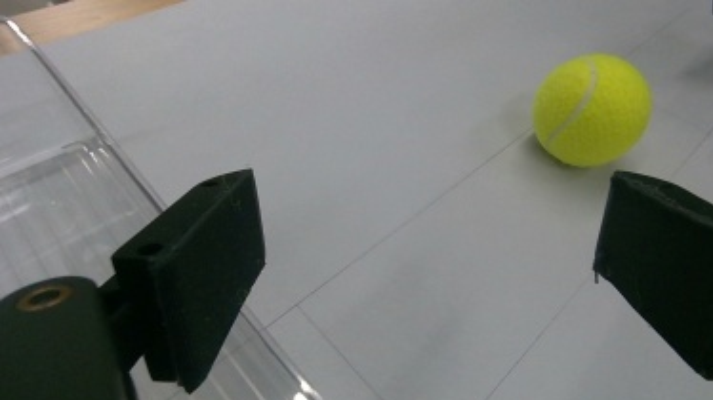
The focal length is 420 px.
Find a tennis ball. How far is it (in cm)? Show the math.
Location: (593, 94)
Endpoints: (592, 56), (592, 164)
Apparent size = 164 − 56 = 108 px
Actual size ≈ 6.2 cm
Depth = focal length × actual size / apparent size = 420 × 6.2 / 108 = 24.1 cm
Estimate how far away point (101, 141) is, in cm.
25.1
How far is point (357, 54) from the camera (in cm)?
32.8
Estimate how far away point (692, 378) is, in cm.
19.5
